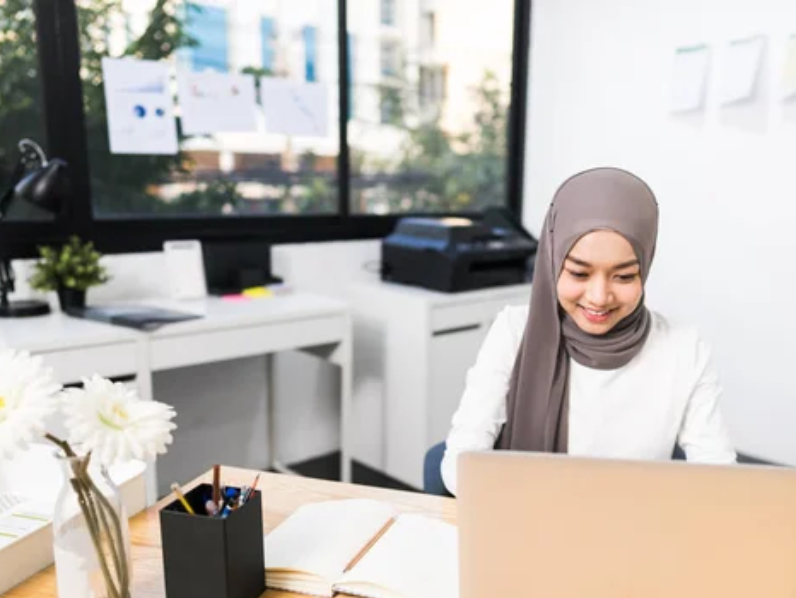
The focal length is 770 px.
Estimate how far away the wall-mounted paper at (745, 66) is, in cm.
285.2
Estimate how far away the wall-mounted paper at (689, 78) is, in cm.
301.4
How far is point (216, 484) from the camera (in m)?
0.905
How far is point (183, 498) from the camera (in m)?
0.889
